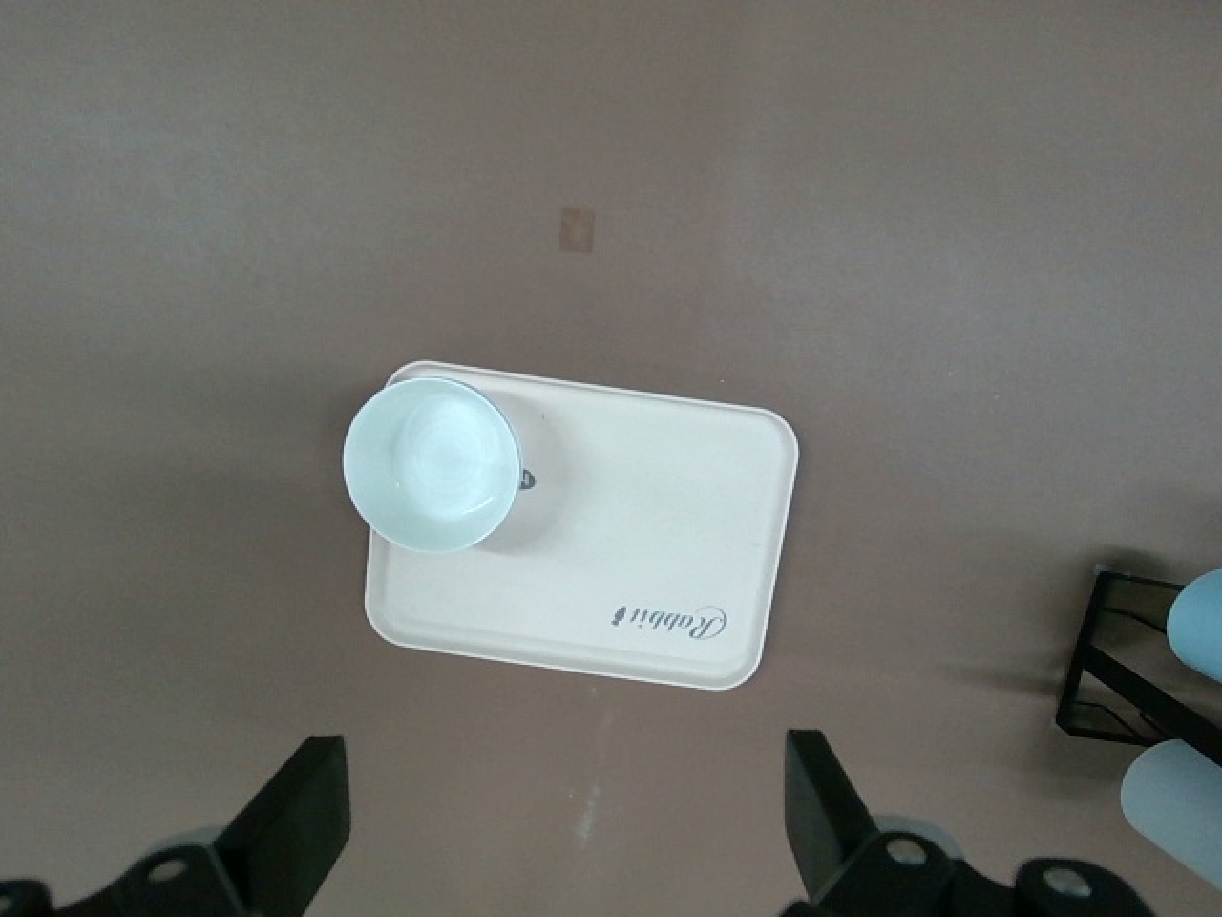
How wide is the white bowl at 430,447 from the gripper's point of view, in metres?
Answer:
That'd be about 0.118 m.
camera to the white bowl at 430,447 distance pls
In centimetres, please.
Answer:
Estimated at 53.2 cm.
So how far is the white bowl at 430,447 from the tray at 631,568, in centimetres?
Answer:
Looks like 17.5 cm.
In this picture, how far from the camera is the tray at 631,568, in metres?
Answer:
0.567 m, roughly.
